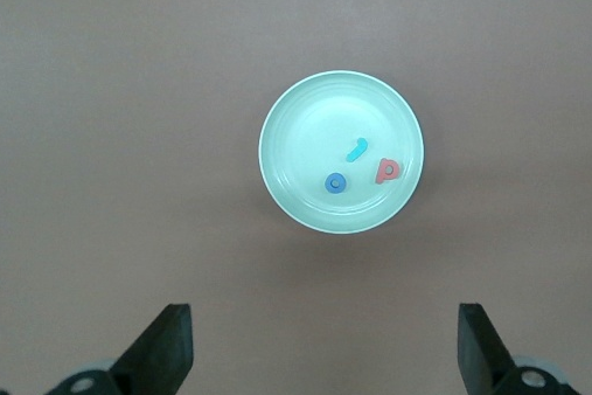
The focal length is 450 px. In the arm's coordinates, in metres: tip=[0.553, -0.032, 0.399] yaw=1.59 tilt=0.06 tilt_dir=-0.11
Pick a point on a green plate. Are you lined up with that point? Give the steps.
Green plate: at (342, 144)
Going straight down, the gripper lands at: (349, 144)
Gap right in the picture ≈ -0.008 m
Gap up in the picture ≈ 0.000 m
Picture right, in the arm's axes = (cos(yaw), sin(yaw)) = (cos(1.59), sin(1.59)) = (-0.019, 1.000)
Picture up, in the arm's axes = (-sin(yaw), cos(yaw)) = (-1.000, -0.019)
Move = gap right × picture right + gap up × picture up = -0.008 × (-0.019, 1.000) + 0.000 × (-1.000, -0.019) = (0.000, -0.008) m
New position = tip + move = (0.553, -0.032) + (0.000, -0.008) = (0.553, -0.040) m
Length of the move = √(0.000² + (-0.008)²) = 0.008 m
Lined up (within 0.02 m)? 0.008 < 0.02, so yes
